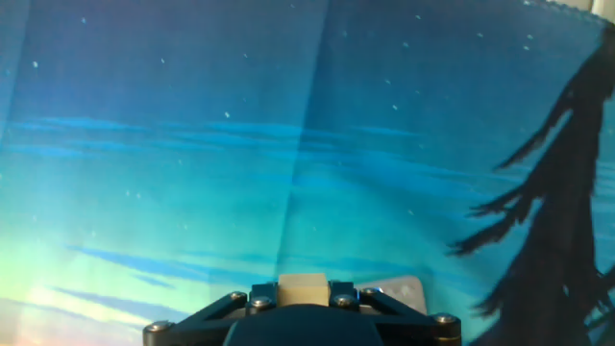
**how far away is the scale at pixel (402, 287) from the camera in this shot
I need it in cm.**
33.2 centimeters or so.

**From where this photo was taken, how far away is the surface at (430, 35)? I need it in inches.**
13.2 inches from the camera.

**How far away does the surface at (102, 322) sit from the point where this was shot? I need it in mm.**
Maybe 333 millimeters.

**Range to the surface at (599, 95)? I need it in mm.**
Approximately 344 millimeters.

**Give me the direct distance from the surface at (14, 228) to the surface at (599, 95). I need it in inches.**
About 18.2 inches, straight-line.

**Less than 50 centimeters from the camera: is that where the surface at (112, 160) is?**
Yes.

